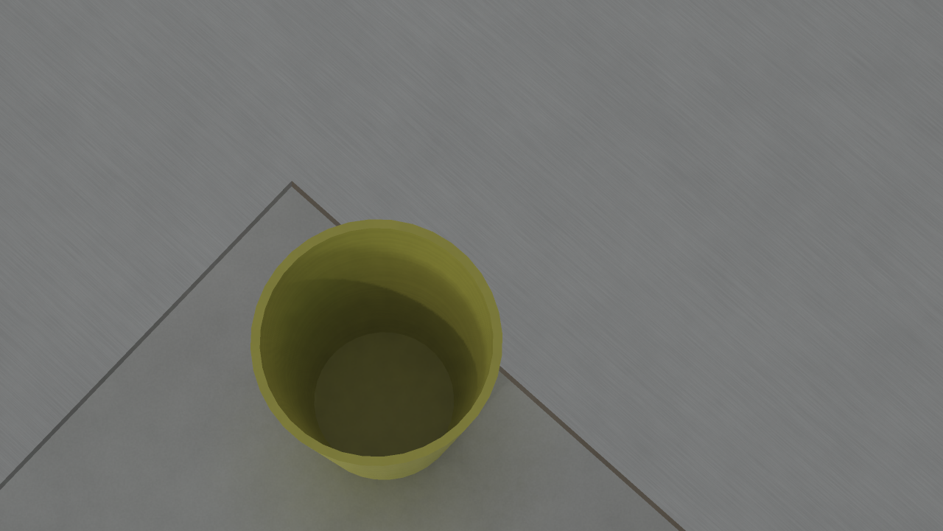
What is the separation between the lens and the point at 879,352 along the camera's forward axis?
1.771 meters

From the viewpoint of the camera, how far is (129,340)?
176.7 cm

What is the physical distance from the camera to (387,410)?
0.875 meters

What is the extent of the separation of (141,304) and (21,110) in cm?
17.6

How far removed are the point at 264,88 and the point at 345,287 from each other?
3.282ft

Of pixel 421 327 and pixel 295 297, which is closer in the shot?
pixel 295 297

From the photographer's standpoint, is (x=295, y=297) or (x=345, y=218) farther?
(x=345, y=218)

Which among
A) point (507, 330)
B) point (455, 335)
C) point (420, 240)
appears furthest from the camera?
point (507, 330)

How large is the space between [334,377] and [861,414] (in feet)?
3.103

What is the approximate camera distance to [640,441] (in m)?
1.753

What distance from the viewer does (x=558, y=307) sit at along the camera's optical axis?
69.93 inches

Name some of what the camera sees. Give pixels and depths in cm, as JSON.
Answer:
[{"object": "cup", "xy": [376, 346], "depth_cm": 88.0}]

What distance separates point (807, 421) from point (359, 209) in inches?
14.32

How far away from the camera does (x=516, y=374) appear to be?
1.764 metres

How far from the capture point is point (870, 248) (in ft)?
5.872

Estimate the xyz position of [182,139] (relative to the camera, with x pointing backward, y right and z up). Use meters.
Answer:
(-1.804, -0.216, 0.094)

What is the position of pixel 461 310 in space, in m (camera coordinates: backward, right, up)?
(-0.816, -0.003, -0.015)

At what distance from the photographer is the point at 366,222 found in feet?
2.575
